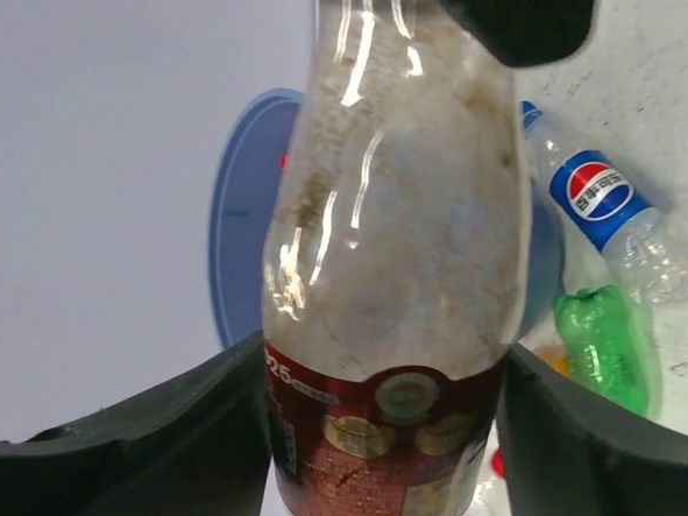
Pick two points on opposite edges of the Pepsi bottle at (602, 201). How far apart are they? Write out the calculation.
Actual span ≈ 5.2 cm
Endpoints: (576, 224), (627, 180)
Span in pixels = √((627 − 576)² + (224 − 180)²) = 67 px
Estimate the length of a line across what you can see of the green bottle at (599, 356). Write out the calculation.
Actual span ≈ 7.5 cm
Endpoints: (568, 363), (654, 345)
Span in pixels = √((654 − 568)² + (363 − 345)²) = 88 px
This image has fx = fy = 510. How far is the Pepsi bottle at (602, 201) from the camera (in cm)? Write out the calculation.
Distance = focal length × actual span ÷ span in pixels = 510 × 5.2 ÷ 67 = 39.6 cm
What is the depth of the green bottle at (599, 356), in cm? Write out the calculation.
Distance = focal length × actual span ÷ span in pixels = 510 × 7.5 ÷ 88 = 43.5 cm
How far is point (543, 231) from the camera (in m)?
0.456
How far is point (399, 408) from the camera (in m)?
0.093
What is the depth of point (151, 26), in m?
0.664
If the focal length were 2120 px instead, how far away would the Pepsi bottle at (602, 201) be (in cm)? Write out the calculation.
Distance = focal length × actual span ÷ span in pixels = 2120 × 5.2 ÷ 67 = 164.5 cm
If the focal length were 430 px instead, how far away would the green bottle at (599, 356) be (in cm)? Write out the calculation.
Distance = focal length × actual span ÷ span in pixels = 430 × 7.5 ÷ 88 = 36.6 cm
